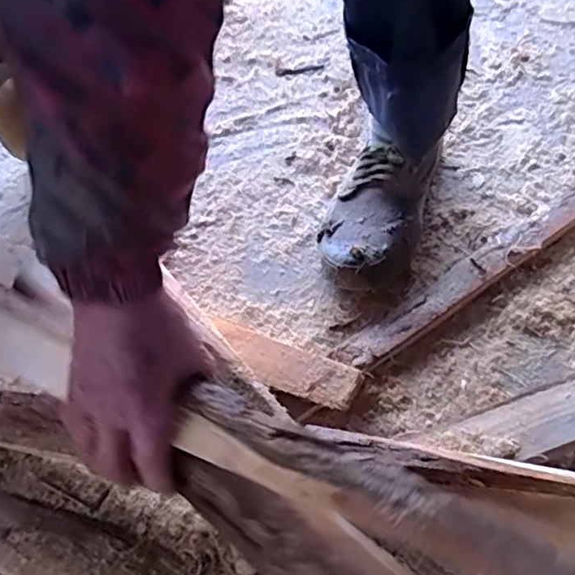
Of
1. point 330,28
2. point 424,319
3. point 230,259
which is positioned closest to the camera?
point 424,319

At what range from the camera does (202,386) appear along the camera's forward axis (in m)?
0.41

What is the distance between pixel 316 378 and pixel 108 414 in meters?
0.17

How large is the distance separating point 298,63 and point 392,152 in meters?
0.34

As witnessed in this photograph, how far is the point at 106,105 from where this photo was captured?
12.78 inches

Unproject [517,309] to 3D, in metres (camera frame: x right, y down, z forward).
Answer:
(0.213, 0.020, 0.508)

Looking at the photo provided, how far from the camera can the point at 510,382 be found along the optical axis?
0.47 meters

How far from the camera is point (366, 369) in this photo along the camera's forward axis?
19.65 inches

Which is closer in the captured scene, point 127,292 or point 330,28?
point 127,292

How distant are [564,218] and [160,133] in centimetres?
40.4

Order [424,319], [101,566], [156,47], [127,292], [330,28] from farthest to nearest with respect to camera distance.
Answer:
[330,28] > [424,319] > [101,566] > [127,292] > [156,47]

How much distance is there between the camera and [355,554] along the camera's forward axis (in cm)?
33.7

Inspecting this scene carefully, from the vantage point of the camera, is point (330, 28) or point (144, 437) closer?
point (144, 437)

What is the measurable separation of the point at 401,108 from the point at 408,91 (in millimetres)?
14

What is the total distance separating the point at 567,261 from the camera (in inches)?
21.05

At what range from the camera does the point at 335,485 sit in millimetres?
340

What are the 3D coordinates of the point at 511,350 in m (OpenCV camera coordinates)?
(0.199, 0.056, 0.488)

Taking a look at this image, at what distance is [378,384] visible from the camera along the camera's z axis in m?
0.49

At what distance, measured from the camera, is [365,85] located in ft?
1.56

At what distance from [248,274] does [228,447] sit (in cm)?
26.1

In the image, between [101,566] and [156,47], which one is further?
[101,566]

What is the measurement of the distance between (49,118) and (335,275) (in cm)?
28.3

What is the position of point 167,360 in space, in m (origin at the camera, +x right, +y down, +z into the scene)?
(-0.078, 0.049, 0.389)
